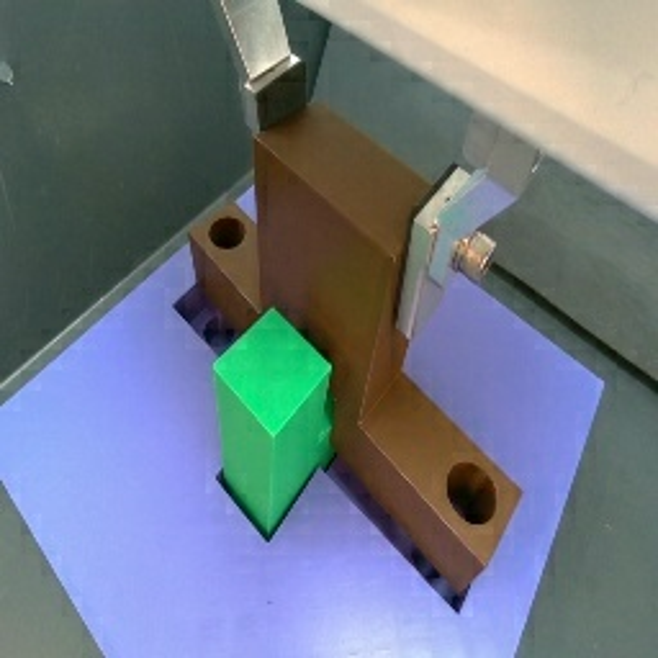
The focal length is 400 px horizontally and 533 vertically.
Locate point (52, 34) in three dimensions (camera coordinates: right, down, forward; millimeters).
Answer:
(-153, -125, 226)

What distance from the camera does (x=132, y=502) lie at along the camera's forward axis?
17.4 cm

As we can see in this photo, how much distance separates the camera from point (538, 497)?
0.616 feet

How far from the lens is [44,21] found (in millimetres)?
222

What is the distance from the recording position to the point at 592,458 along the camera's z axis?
0.850 ft

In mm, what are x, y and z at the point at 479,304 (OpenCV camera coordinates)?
(95, -11, 240)

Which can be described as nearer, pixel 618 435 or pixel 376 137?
pixel 618 435

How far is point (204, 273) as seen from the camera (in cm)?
22.0

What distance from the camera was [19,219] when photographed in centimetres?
24.1

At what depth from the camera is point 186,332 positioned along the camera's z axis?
21.7 cm

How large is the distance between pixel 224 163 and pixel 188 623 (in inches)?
10.64

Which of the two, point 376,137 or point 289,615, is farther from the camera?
point 376,137

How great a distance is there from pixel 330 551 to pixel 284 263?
94 mm

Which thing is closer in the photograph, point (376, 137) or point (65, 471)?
point (65, 471)

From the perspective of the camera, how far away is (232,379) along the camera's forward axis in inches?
5.38

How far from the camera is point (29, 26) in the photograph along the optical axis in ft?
0.714

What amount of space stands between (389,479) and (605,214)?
9.55 inches

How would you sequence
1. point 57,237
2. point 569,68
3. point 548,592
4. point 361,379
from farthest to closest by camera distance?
1. point 57,237
2. point 548,592
3. point 361,379
4. point 569,68

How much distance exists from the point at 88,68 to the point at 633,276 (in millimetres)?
379

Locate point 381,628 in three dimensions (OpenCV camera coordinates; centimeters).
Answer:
(2.4, 9.0, 15.9)

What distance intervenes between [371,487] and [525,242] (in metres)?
0.218

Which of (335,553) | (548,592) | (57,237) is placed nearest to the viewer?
(335,553)

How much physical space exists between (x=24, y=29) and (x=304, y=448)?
0.228 metres
